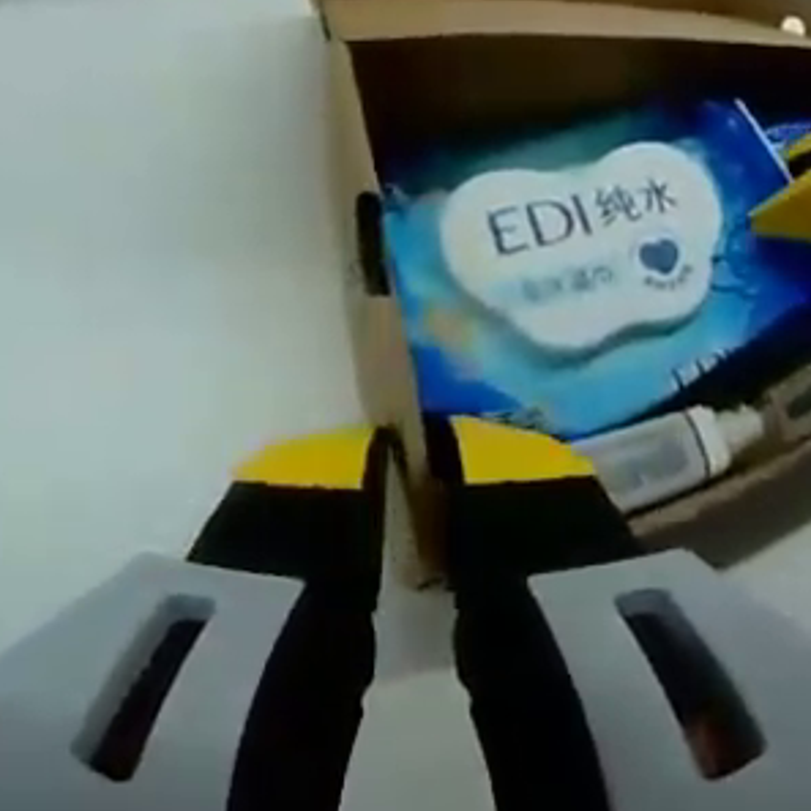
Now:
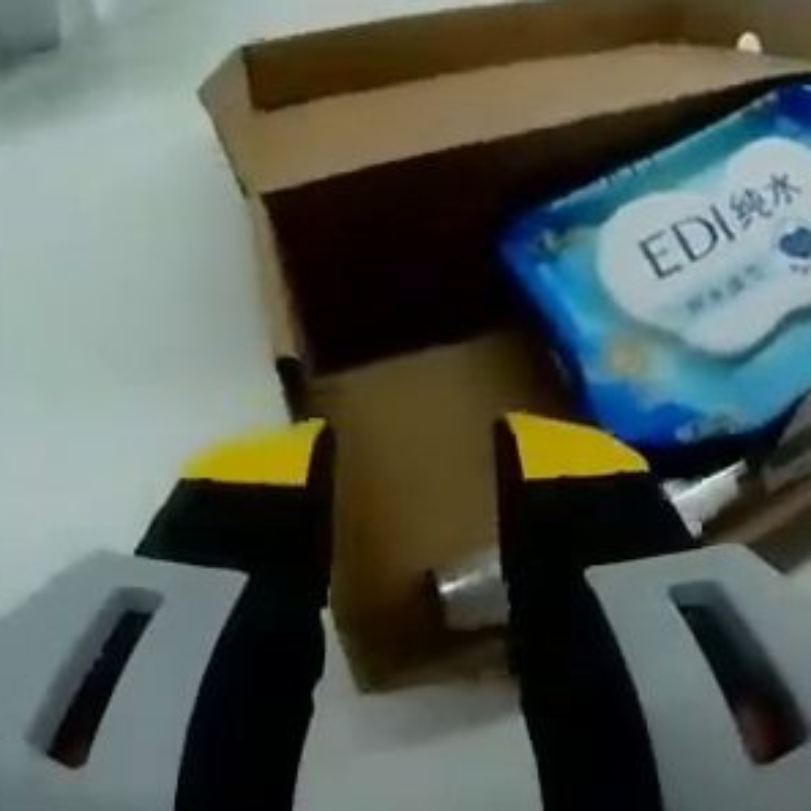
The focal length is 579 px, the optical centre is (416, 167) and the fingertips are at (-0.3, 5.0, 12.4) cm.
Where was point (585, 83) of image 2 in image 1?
[645, 24]
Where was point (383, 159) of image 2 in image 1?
[471, 31]
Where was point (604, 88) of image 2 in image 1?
[663, 31]
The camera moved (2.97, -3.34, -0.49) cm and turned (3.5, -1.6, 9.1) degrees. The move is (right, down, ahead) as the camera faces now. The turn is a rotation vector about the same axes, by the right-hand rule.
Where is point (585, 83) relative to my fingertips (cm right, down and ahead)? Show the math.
Match in image 1: (645, 24)
Lens distortion: too large to triangulate
Depth by eye ~ 27.0 cm
Right of the camera ~ 8.2 cm
Down from the camera ~ -4.1 cm
Offset = (right, down, depth) - fingertips = (8.2, -4.1, 27.0) - (-0.3, 5.0, 12.4) = (8.5, -9.1, 14.6) cm
Between the fingers? no
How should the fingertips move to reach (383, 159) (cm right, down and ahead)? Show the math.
Match in image 1: (471, 31)
Lens distortion: small
Without the rotation = (471, 31) rotated by (-3.5, 1.6, -9.1) degrees = (467, 59)
Shift in y = 59 - 159 = -100 px
Pixels from centre = 59 - 167 = -108 px
Depth = (focal length * move down - pixels from centre * move ahead) / shift = (579 * (-3.34) - (-108) * (-0.49)) / (-100) = (-1933.86 - 52.92) / (-100) = -1986.78 / (-100) = 19.9 cm
Right of the camera = (x - centre x) * depth / focal length = (383 - 416) * 19.9 / 579 = -1.1 cm
Down from the camera = (y - centre y) * depth / focal length = (159 - 167) * 19.9 / 579 = -0.3 cm
Offset = (right, down, depth) - fingertips = (-1.1, -0.3, 19.9) - (-0.3, 5.0, 12.4) = (-0.8, -5.3, 7.5) cm
Between the fingers? no
